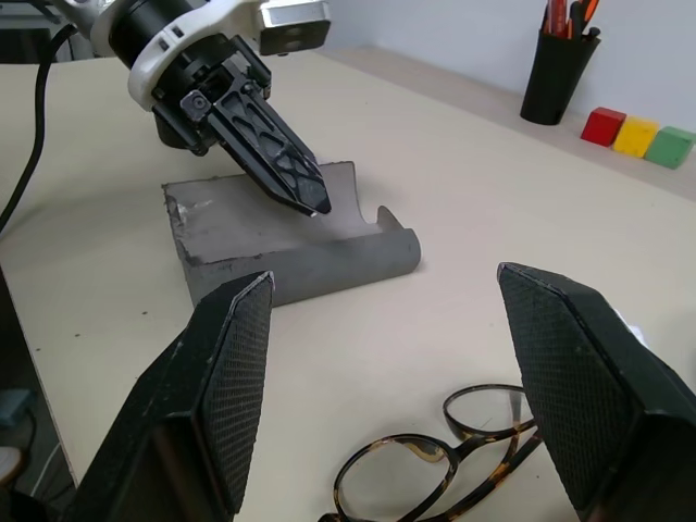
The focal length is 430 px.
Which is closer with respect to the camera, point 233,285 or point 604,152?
point 233,285

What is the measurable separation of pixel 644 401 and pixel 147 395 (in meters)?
0.07

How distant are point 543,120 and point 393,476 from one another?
0.61 meters

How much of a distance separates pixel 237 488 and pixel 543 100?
691 millimetres

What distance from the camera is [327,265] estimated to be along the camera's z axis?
27.5 centimetres

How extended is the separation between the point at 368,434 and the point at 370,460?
13 mm

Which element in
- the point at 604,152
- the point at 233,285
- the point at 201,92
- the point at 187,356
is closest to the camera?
the point at 187,356

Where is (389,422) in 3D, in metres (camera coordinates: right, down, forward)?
(0.022, 0.080, 0.211)

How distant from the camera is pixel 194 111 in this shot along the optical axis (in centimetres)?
22.9

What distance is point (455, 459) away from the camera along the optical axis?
0.646 feet

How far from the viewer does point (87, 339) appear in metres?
0.23

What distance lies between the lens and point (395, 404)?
0.22m

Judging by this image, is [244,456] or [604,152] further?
[604,152]

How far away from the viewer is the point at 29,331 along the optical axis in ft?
0.77

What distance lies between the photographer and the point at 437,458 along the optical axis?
0.648 feet

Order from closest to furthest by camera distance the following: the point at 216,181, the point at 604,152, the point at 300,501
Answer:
the point at 300,501 < the point at 216,181 < the point at 604,152

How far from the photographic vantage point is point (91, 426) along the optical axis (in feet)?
0.64

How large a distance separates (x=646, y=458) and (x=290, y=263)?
218mm

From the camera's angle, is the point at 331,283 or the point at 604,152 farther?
the point at 604,152

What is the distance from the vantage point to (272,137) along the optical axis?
245 millimetres

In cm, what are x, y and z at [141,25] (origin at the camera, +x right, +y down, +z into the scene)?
(-11.2, -12.9, 23.2)

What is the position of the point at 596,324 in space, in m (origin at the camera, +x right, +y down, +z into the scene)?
(0.040, 0.010, 0.068)
